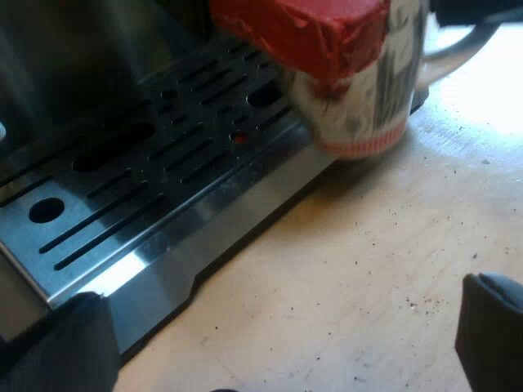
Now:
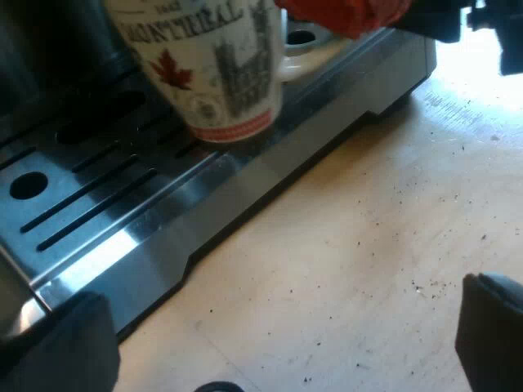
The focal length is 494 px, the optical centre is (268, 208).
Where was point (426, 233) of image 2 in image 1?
[420, 253]
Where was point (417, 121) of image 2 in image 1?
[412, 147]
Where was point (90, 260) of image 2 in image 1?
[103, 279]
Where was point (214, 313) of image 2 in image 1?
[219, 330]
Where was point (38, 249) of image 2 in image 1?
[55, 268]
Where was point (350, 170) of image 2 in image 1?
[347, 193]
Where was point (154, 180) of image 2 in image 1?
[163, 205]
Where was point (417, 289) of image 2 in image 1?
[412, 306]
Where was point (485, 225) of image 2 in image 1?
[477, 245]
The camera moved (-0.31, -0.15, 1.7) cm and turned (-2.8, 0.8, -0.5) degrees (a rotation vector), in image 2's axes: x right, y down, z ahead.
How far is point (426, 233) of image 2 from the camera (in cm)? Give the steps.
Same point in image 1: (420, 253)
Lens distortion: small
With the camera's turn undone = (420, 253) rotated by (2.8, -0.8, 0.5) degrees = (412, 230)
Parallax in x = 412 - 426 = -14 px
Pixels from centre = 412 - 268 = 144 px
Depth = (focal length * move right - pixels from centre * move ahead) / parallax = (494 * (-0.31) - 144 * 1.7) / (-14) = (-153.14 - 244.8) / (-14) = -397.94 / (-14) = 28.4 cm
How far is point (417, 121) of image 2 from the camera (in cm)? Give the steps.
Same point in image 1: (412, 147)
Lens distortion: small
With the camera's turn undone = (412, 147) rotated by (2.8, -0.8, 0.5) degrees = (406, 124)
Parallax in x = 406 - 417 = -11 px
Pixels from centre = 406 - 268 = 138 px
Depth = (focal length * move right - pixels from centre * move ahead) / parallax = (494 * (-0.31) - 138 * 1.7) / (-11) = (-153.14 - 234.6) / (-11) = -387.74 / (-11) = 35.2 cm
